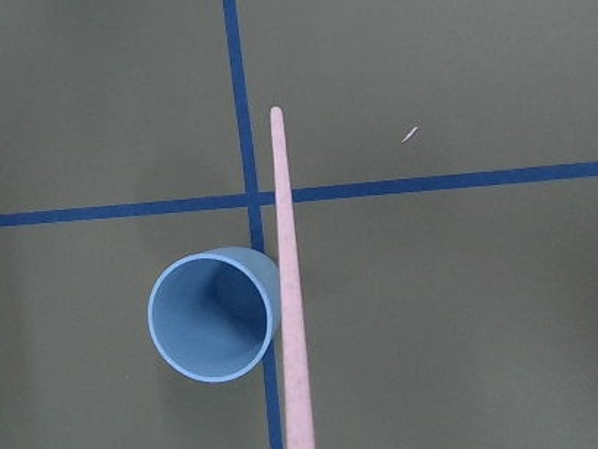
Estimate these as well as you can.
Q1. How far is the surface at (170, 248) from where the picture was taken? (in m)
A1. 0.530

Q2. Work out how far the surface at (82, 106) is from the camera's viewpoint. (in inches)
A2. 20.9

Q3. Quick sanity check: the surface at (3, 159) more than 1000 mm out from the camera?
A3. No.

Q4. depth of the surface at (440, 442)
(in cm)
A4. 51.0

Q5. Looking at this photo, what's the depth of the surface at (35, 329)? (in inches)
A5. 21.9

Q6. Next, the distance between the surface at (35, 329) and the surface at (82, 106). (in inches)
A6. 7.5

